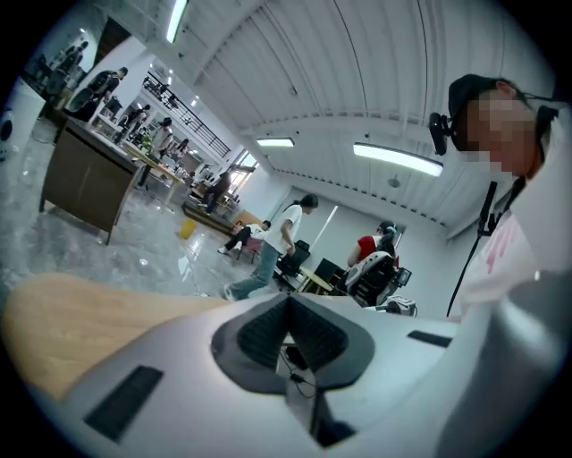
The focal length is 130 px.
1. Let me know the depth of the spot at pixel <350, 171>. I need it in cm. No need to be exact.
Somewhere near 260 centimeters.
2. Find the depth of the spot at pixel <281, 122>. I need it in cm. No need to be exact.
The depth is 242 centimeters.
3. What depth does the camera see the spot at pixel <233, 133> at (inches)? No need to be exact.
Approximately 131 inches.
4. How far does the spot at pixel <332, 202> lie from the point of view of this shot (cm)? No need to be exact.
That's 352 centimeters.
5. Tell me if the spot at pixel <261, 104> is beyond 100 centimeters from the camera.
Yes.
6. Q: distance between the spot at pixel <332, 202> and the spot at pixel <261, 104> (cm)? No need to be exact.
Around 291 centimeters.
